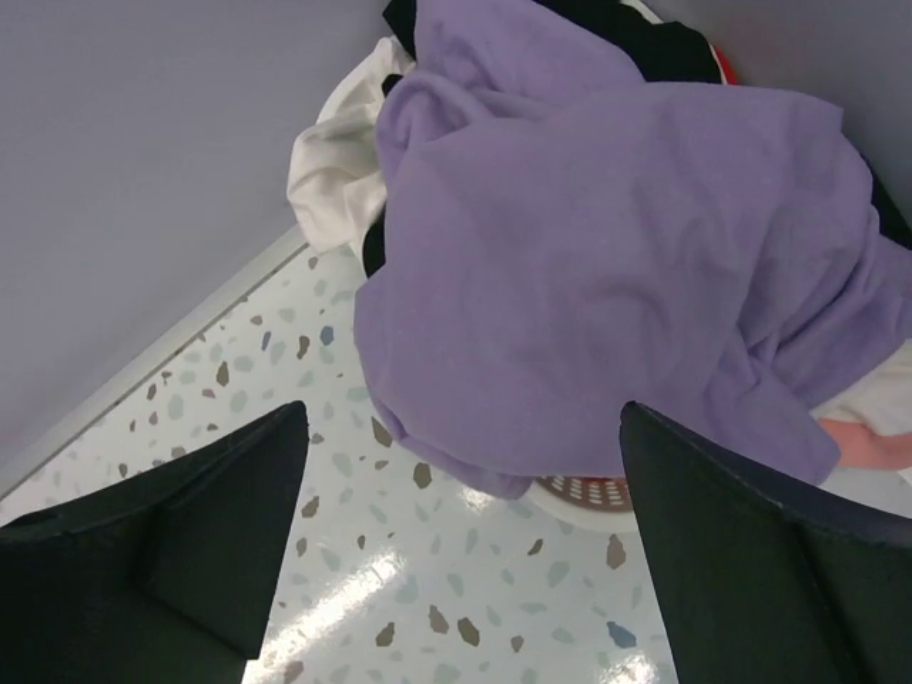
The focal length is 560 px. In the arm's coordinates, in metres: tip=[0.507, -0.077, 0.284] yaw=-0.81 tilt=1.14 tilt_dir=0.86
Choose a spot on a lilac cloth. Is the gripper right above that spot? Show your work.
Lilac cloth: pixel (609, 238)
Where the gripper would land: (513, 448)
Gap right in the picture ≈ 0.045 m
Gap up in the picture ≈ 0.077 m
Picture right, in the arm's axes = (cos(yaw), sin(yaw)) = (cos(-0.81), sin(-0.81)) = (0.689, -0.724)
Picture up, in the arm's axes = (-sin(yaw), cos(yaw)) = (0.724, 0.689)
Move = gap right × picture right + gap up × picture up = 0.045 × (0.689, -0.724) + 0.077 × (0.724, 0.689) = (0.087, 0.020) m
New position = tip + move = (0.507, -0.077) + (0.087, 0.020) = (0.594, -0.057) m
Distance to move = √(0.087² + 0.020²) = 0.089 m
Lined up (within 0.02 m)? 0.089 ≥ 0.02, so no
